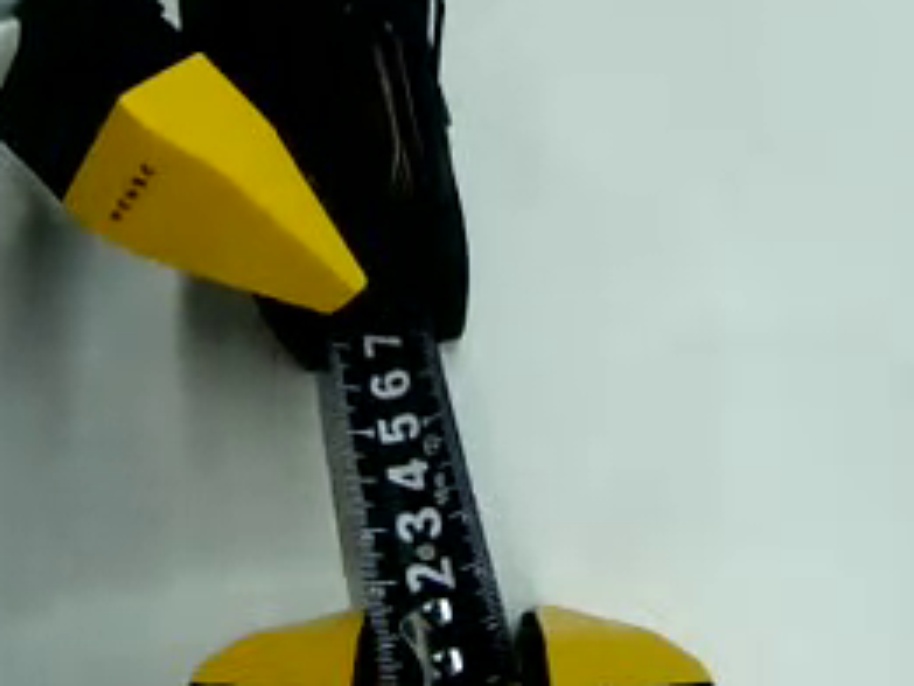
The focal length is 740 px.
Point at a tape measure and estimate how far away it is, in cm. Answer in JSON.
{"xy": [418, 558], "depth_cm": 12.1}
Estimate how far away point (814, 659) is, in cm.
11.4
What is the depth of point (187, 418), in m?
0.158
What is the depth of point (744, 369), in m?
0.152
